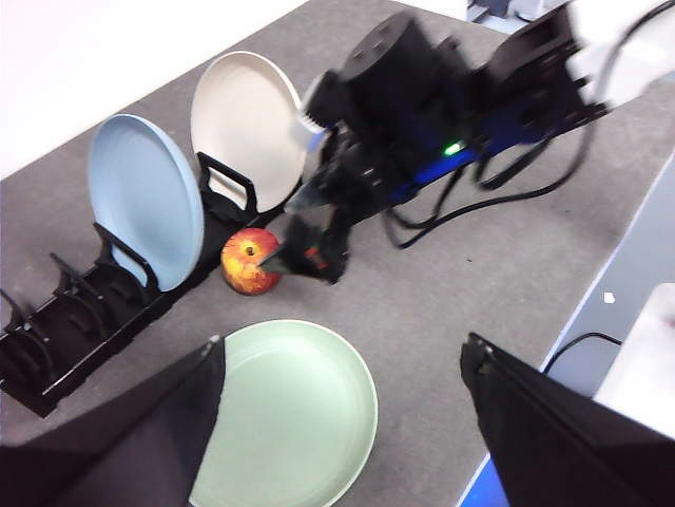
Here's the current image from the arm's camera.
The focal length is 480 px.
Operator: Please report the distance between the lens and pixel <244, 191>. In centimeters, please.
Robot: About 64.0 cm.
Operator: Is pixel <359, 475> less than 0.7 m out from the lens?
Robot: yes
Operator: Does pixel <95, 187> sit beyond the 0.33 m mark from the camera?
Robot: yes
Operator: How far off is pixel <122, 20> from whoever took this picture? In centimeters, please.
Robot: It's 78.4 cm away.
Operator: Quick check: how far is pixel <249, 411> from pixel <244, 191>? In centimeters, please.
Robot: I get 29.1 cm.
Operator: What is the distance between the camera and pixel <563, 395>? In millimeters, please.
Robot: The depth is 95 mm.
